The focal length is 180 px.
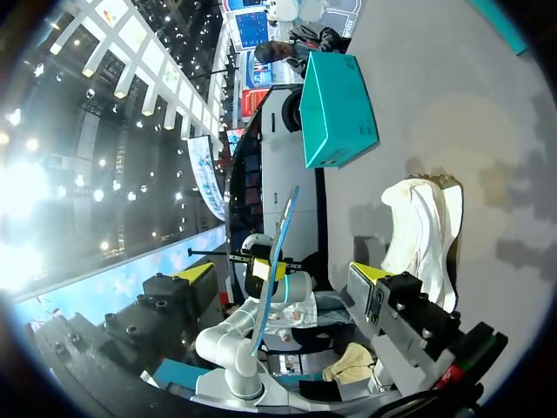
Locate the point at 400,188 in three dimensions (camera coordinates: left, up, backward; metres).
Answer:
(-0.153, 0.016, -0.204)

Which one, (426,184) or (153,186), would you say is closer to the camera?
(426,184)

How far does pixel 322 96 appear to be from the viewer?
39.8cm

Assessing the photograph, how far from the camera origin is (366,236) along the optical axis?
1.702 ft

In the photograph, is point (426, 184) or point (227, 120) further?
point (227, 120)

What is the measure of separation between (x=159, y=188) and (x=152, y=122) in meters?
2.344

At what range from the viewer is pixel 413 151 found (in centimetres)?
27.7

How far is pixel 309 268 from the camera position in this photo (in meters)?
2.651

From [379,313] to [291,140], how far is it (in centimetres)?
284.1

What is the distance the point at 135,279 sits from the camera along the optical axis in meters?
3.765

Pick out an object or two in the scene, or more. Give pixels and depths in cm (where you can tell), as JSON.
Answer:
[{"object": "insole", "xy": [280, 236]}, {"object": "sneaker", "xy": [426, 231], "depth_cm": 17.3}]

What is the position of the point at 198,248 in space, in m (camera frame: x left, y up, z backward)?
(3.256, -1.867, -6.495)

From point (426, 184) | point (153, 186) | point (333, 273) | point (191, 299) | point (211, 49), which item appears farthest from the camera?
point (211, 49)

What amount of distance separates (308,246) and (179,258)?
527.9 centimetres

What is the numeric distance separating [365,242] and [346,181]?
250mm

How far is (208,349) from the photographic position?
0.377 meters

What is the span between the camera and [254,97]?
20.829ft

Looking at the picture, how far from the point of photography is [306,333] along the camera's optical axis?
107.64 inches
